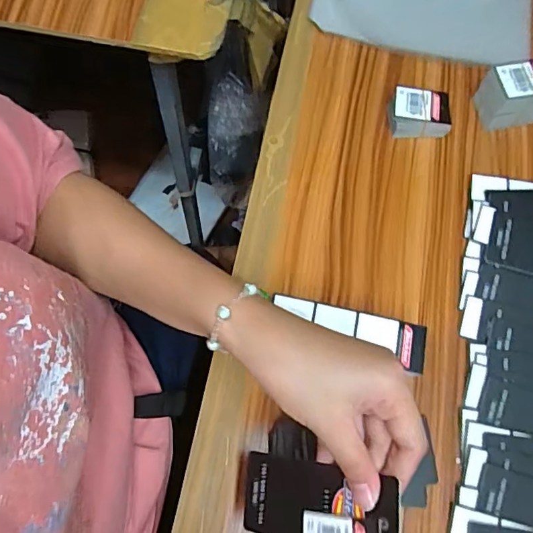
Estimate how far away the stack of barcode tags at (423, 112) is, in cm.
46.7
